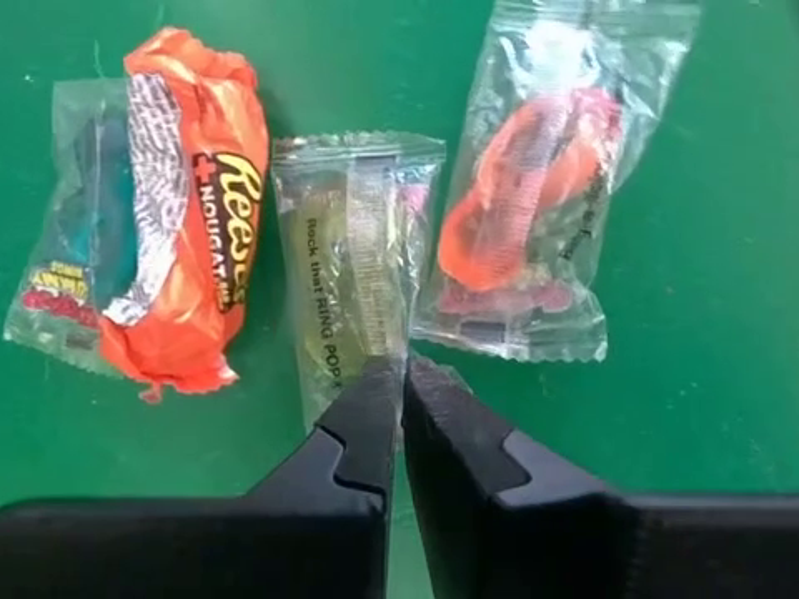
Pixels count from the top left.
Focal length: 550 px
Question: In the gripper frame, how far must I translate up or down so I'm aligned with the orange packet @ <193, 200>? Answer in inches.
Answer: Go 1.4 inches up.

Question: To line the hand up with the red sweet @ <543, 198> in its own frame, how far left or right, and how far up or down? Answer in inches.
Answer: Shift 1.0 inches right and 1.4 inches up.

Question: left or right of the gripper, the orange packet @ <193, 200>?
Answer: Should be left.

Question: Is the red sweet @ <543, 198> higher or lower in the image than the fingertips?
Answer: In the image, the red sweet @ <543, 198> appears higher than the fingertips.

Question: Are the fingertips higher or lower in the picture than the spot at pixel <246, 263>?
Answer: The fingertips are lower in the picture.

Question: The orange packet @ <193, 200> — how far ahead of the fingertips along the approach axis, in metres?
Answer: I'd say 0.017 metres.

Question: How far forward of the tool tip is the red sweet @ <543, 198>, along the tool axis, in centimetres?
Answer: That'd be 1.1 centimetres.

